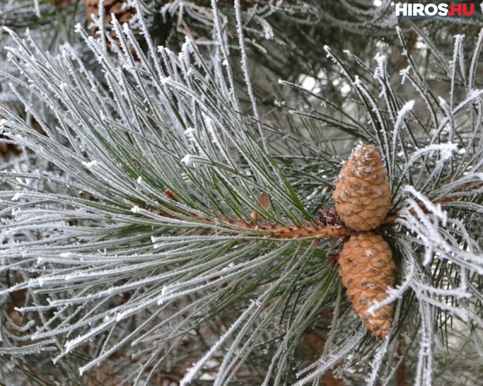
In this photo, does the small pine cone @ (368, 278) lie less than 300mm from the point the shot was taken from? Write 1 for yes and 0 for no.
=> 0
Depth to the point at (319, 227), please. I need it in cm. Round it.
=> I'd estimate 51cm.
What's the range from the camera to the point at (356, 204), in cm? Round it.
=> Roughly 48cm from the viewpoint.
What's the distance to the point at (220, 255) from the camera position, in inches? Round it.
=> Around 20in.
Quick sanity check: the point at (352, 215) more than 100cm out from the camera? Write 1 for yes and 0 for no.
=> 0
